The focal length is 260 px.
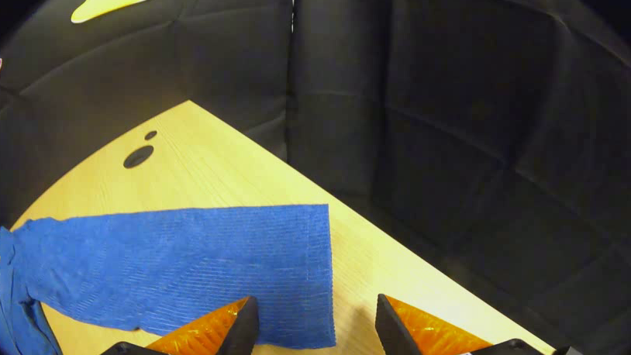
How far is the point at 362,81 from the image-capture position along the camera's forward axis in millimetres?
516

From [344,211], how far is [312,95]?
485 mm

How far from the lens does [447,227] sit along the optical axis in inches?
21.23

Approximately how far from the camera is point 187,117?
37.8 centimetres

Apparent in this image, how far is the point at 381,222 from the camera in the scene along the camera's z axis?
0.68m

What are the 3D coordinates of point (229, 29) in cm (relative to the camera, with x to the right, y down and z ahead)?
(-17.6, -36.4, 41.7)

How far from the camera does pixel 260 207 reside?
0.677 ft

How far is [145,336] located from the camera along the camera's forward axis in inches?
4.62

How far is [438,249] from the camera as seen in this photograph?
0.59m

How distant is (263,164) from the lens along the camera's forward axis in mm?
254

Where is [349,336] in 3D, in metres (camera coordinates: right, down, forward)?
(0.022, 0.111, 0.124)

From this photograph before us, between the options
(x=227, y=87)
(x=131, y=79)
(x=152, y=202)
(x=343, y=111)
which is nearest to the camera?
(x=152, y=202)

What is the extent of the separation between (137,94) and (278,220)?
0.42 metres

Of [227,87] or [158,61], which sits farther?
[227,87]

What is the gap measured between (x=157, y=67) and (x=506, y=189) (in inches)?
28.72

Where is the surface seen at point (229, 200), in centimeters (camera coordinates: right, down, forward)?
(-7.9, 2.3, 22.0)

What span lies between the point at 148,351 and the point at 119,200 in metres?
0.26

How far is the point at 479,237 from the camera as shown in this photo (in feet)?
1.59

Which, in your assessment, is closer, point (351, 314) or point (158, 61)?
point (351, 314)

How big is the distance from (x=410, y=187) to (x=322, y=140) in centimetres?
27.3

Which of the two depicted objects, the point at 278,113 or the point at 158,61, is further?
the point at 278,113

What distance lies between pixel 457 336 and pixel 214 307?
0.503 feet

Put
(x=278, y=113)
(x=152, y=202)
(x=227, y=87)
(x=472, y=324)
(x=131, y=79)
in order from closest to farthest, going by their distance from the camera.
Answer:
(x=472, y=324) < (x=152, y=202) < (x=131, y=79) < (x=227, y=87) < (x=278, y=113)
